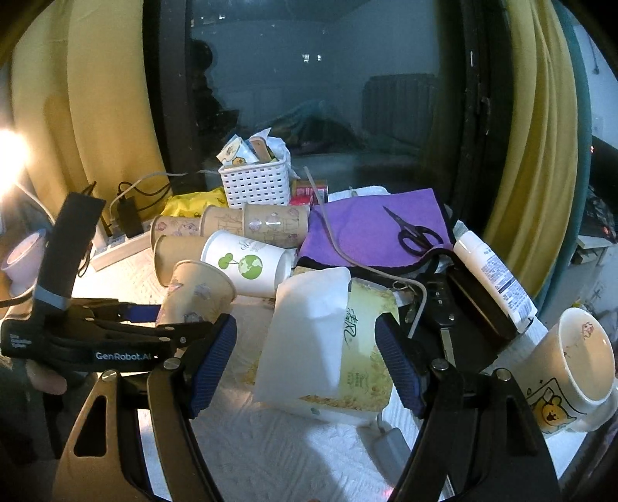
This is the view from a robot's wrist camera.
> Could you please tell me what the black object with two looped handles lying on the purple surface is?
A pair of scissors
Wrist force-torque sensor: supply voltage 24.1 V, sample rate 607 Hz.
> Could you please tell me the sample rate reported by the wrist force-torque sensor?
607 Hz
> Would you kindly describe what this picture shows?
A cluttered table in front of a dark window with yellow curtains holds several paper cups, a white basket, a purple item and other small objects, with black gripper jaws in the foreground.
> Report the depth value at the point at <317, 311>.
16.5 cm
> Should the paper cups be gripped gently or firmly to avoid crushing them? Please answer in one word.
Gently
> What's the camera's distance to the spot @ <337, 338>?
14.2 cm
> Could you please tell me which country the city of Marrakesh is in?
Morocco
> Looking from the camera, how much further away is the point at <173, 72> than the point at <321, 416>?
17.3 cm
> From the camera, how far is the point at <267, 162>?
35.6 cm
